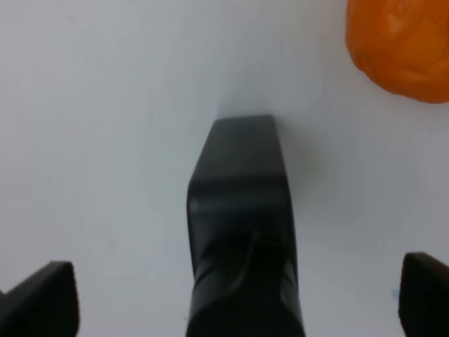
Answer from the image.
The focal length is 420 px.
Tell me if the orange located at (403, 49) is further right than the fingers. Yes.
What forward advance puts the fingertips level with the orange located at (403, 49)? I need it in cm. 7.0 centimetres in the pointing direction.
